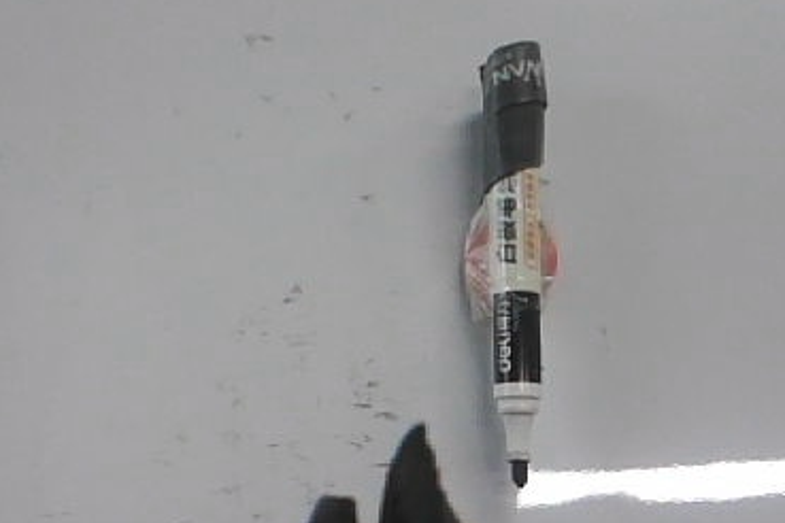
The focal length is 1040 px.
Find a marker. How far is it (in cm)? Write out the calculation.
Location: (509, 75)
Opposite edges: (513, 43), (520, 485)
Span in pixels = √((520 - 513)² + (485 - 43)²) = 442 px
True span ≈ 13.5 cm
Distance = focal length · true span / span in pixels = 1040 · 13.5 / 442 = 31.8 cm
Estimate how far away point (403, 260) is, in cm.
34.1
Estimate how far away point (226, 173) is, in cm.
35.0
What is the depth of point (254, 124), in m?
0.354
